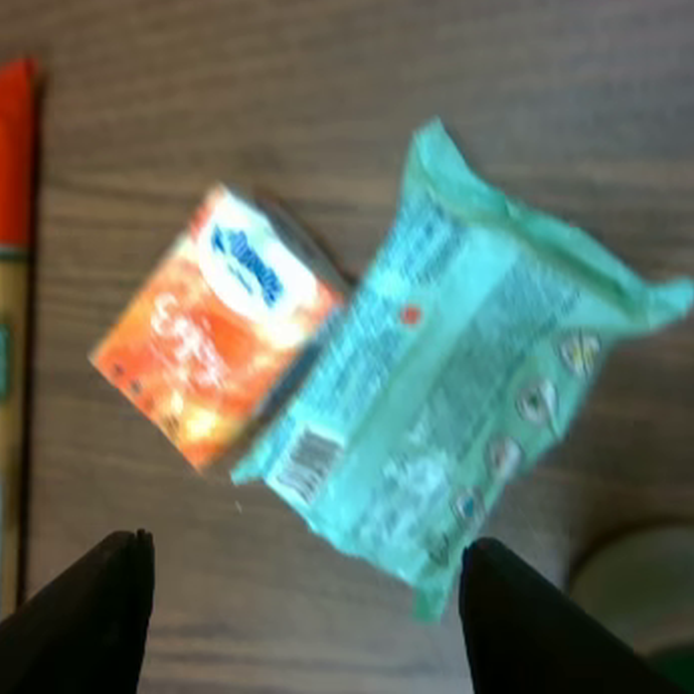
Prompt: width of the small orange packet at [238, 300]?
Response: About 5.1cm

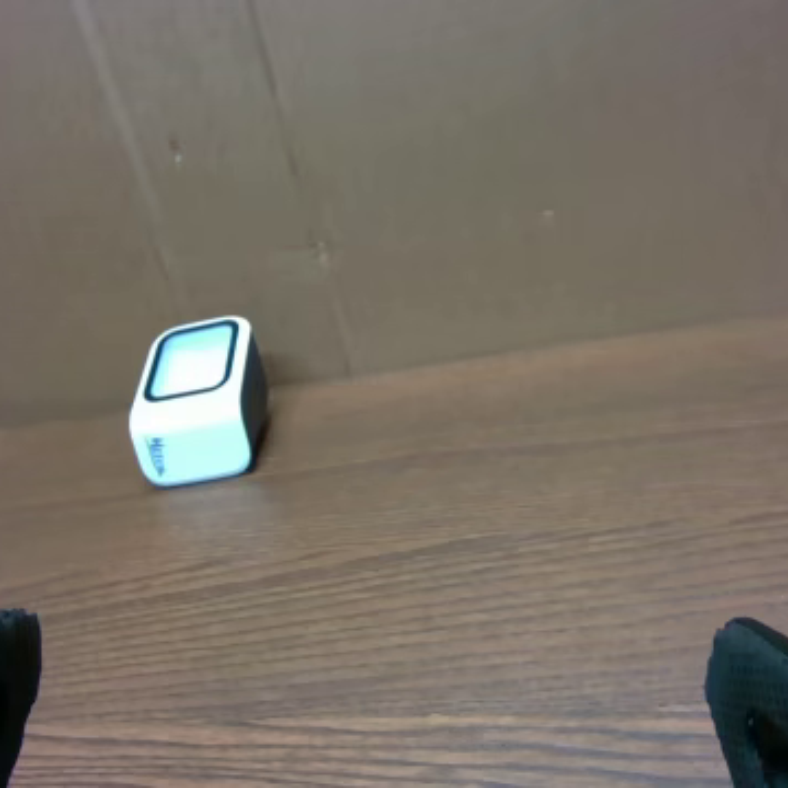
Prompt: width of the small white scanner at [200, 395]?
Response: About 10.6cm

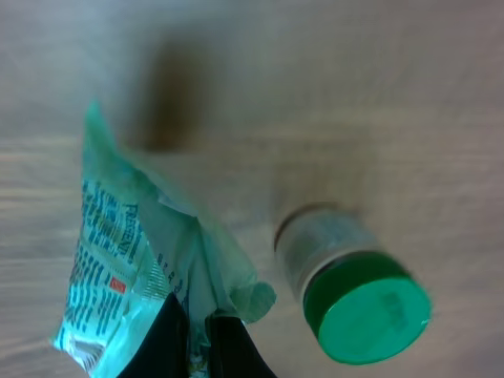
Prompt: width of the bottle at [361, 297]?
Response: About 5.9cm

